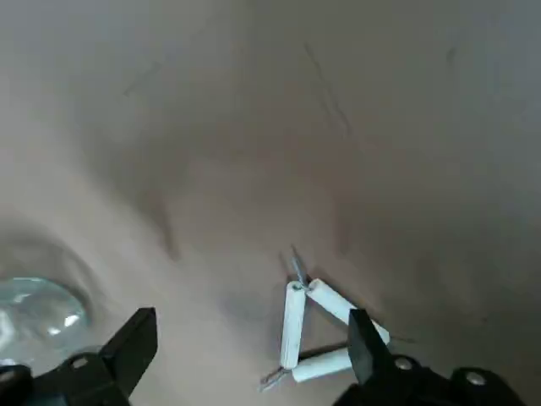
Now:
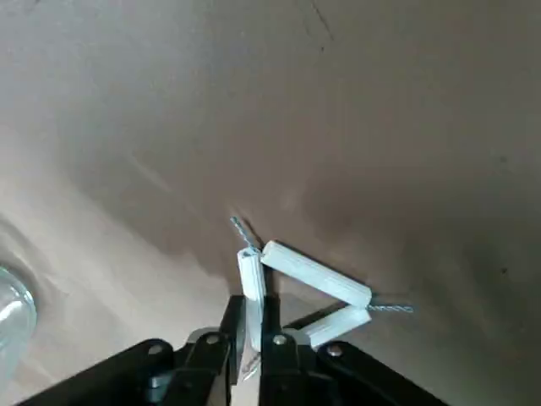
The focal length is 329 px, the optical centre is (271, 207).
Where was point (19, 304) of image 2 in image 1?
[74, 317]
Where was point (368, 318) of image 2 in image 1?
hidden
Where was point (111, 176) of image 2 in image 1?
[163, 222]
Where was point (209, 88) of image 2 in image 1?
[250, 161]
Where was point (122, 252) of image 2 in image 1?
[164, 282]
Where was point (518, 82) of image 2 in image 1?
[498, 172]
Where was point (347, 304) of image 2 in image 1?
hidden
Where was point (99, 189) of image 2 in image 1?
[152, 232]
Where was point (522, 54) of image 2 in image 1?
[502, 151]
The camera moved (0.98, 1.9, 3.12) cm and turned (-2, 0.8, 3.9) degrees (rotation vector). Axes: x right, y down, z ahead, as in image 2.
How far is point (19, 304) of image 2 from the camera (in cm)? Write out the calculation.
In image 1: (74, 317)
Lens distortion: small
Without the rotation = (74, 317) rotated by (2, -0.8, -3.9) degrees = (78, 318)
Disparity in x = 78 - 19 = 59 px
Pixels from centre = 78 - 271 = -193 px
Depth = (focal length * move right - pixels from centre * move ahead) / disparity = (329 * 0.98 - (-193) * 3.12) / 59 = (322.42 - (-602.16)) / 59 = 924.58 / 59 = 15.7 cm
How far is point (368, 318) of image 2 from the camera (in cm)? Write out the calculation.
In image 1: hidden, so can't triangulate
Estimated depth: about 16.4 cm
